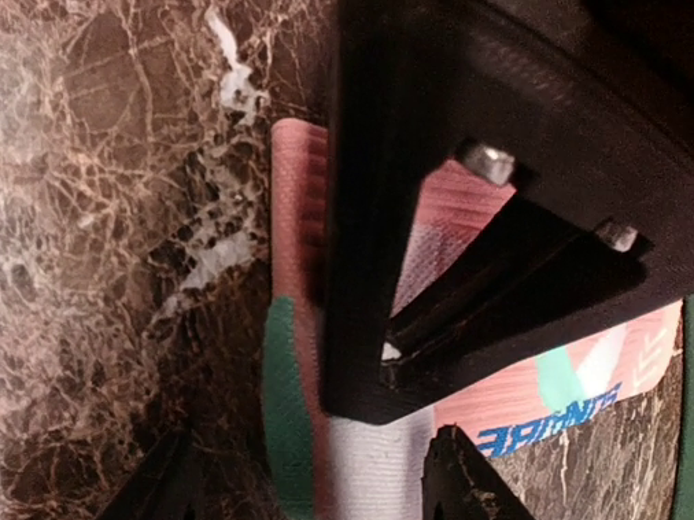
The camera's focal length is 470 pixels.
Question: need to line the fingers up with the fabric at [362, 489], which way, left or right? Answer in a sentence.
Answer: The answer is right.

